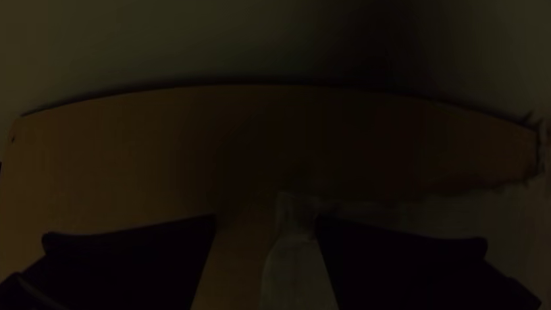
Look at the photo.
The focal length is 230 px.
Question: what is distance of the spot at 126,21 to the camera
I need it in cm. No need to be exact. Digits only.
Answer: 10

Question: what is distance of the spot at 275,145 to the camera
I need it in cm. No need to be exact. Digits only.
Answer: 13

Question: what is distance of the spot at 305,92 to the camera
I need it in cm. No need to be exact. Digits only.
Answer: 15

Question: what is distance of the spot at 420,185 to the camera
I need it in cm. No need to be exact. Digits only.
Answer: 13

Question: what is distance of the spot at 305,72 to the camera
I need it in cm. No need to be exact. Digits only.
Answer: 17

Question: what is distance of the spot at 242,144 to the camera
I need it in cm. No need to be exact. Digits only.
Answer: 13

